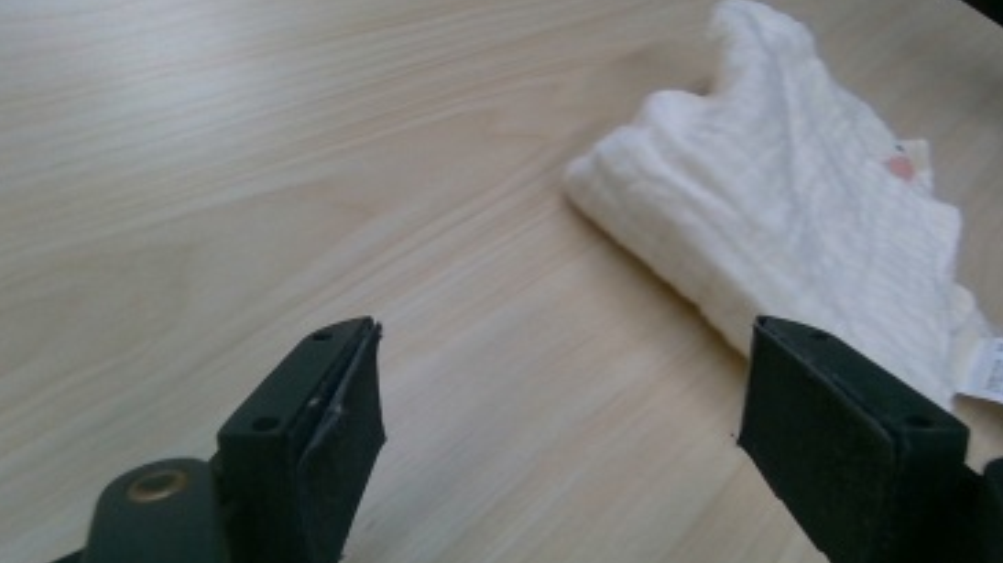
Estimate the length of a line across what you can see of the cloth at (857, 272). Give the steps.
True size ≈ 15.2 cm
Opposite edges: (662, 91), (964, 371)
Size in pixels = √((964 - 662)² + (371 - 91)²) = 412 px
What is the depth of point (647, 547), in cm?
15.8
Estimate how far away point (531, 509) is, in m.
0.15
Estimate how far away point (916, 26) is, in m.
0.40
